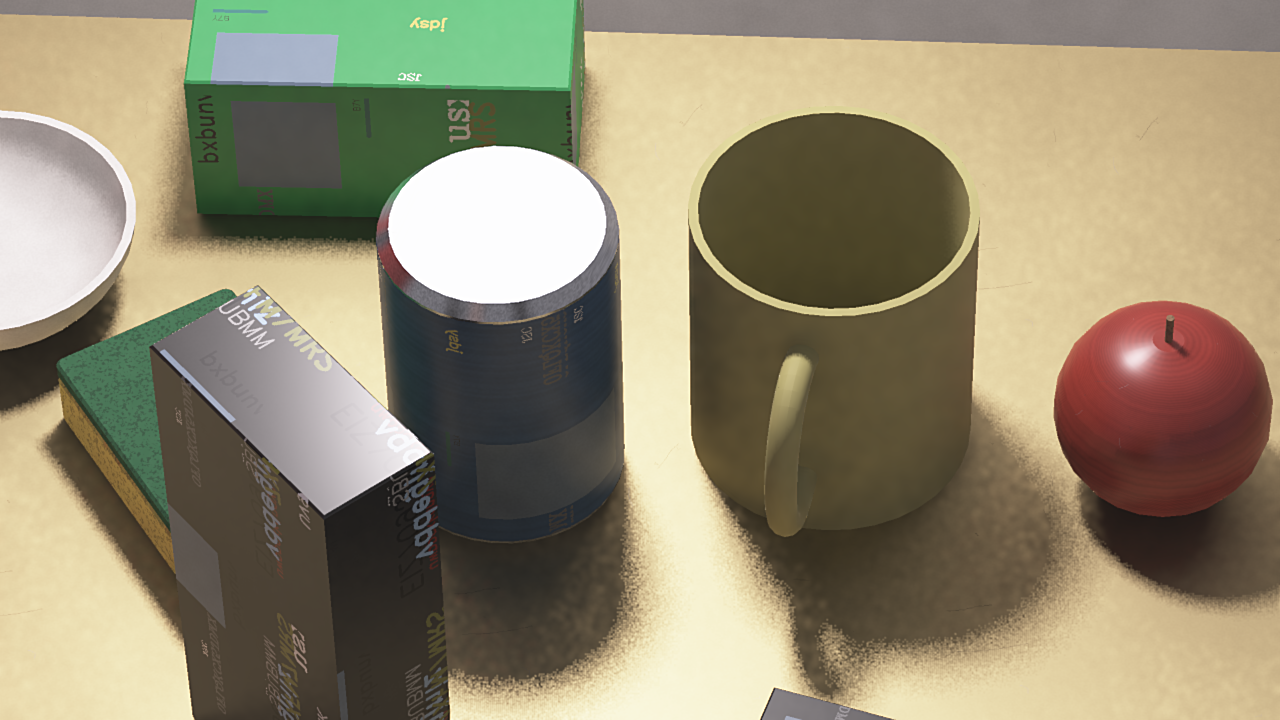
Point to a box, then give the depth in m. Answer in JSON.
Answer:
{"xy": [296, 528], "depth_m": 1.551}

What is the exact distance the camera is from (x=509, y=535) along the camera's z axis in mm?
1738

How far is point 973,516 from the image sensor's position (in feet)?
5.744

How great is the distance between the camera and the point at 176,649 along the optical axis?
1.719m

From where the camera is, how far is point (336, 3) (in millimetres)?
1822

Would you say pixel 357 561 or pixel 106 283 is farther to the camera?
pixel 106 283

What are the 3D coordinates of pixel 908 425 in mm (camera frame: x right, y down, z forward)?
(83, 20, 1721)

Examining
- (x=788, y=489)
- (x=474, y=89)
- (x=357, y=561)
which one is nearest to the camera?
(x=357, y=561)

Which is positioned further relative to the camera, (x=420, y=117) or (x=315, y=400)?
(x=420, y=117)

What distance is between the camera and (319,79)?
1798 millimetres

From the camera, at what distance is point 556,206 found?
169.2cm

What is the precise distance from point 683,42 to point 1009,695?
11.95 inches

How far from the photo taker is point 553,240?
1.682 meters

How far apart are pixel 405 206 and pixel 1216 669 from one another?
0.940ft

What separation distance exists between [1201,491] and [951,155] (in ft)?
0.425

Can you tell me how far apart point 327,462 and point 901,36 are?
552 millimetres

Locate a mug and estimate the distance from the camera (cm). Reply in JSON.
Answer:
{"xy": [823, 375], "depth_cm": 169.5}

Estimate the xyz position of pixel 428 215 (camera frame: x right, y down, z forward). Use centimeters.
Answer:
(-6.4, -4.4, 169.0)

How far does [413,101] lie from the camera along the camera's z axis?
5.908 feet
